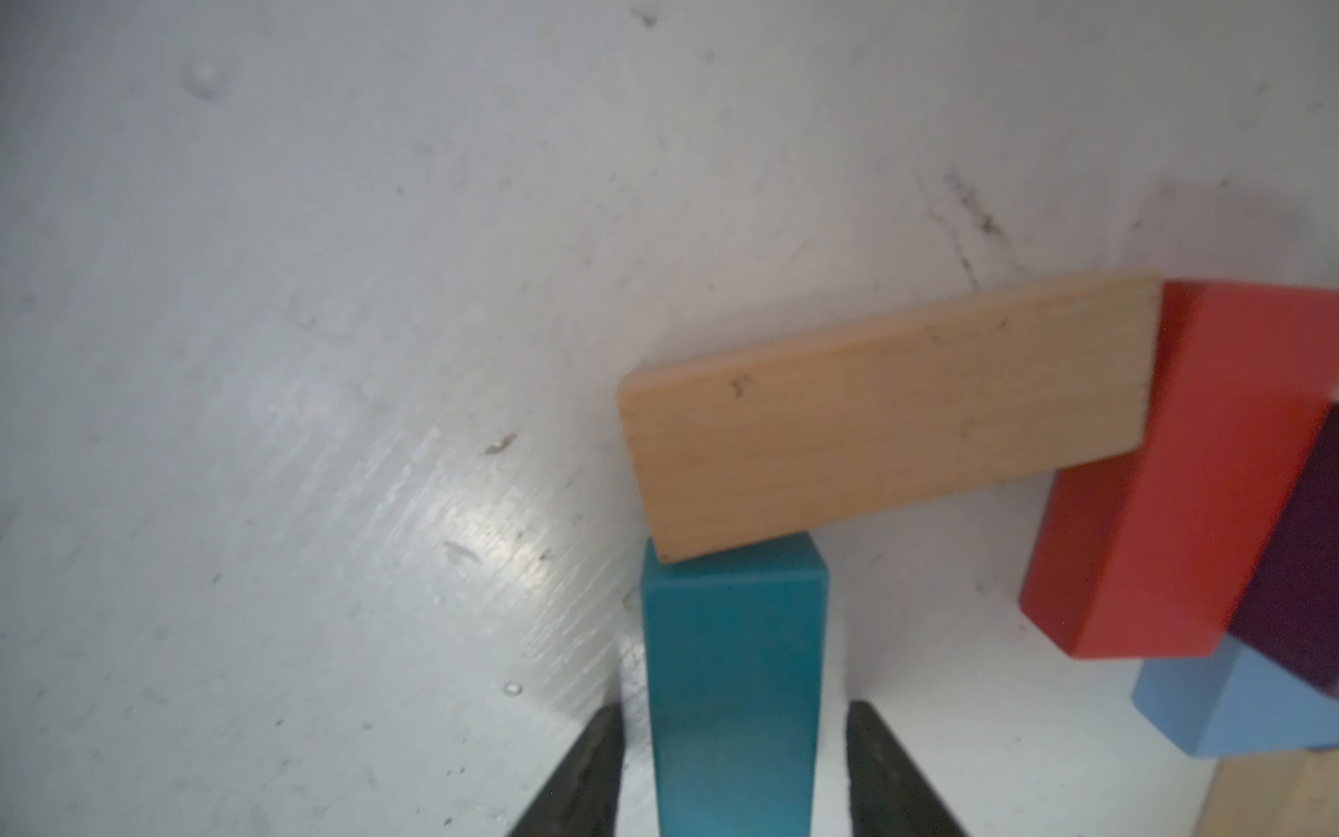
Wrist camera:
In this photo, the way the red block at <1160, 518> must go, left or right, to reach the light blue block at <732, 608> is left.
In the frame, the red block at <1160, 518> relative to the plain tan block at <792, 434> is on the right.
